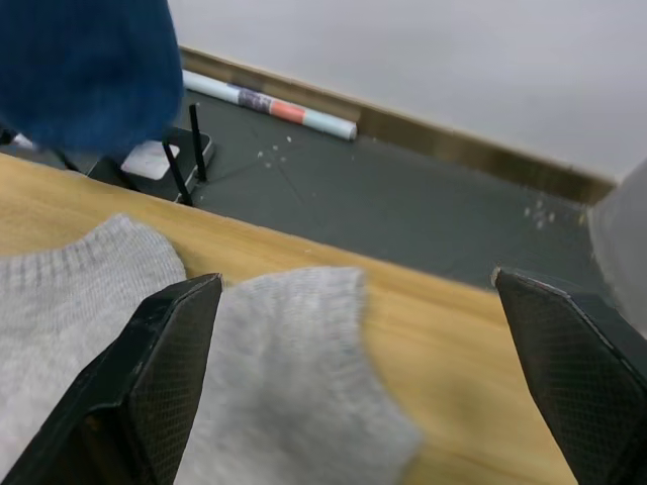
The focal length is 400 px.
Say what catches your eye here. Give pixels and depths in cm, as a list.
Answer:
- grey socks [293,384]: 14.7 cm

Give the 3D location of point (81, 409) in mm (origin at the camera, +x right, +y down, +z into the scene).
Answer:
(-35, 24, 56)

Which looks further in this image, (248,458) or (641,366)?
(248,458)

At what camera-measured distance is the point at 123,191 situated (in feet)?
0.649

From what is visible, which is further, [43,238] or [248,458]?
[43,238]

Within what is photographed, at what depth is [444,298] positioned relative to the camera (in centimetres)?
16.7

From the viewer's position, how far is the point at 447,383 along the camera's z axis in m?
0.147

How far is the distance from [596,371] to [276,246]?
5.39 inches

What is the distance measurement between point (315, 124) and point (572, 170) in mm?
655

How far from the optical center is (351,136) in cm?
106.3

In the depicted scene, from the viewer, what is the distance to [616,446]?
0.201 feet

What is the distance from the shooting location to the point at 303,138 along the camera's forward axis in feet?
3.511

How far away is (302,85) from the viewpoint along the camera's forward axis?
1.018m

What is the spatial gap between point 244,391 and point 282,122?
1.024 metres

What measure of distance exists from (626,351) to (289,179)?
96.2cm

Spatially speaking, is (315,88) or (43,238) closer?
(43,238)

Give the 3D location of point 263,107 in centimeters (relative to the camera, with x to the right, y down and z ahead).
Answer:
(-16.4, -35.7, 106.8)

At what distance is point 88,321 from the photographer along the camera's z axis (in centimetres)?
15.7
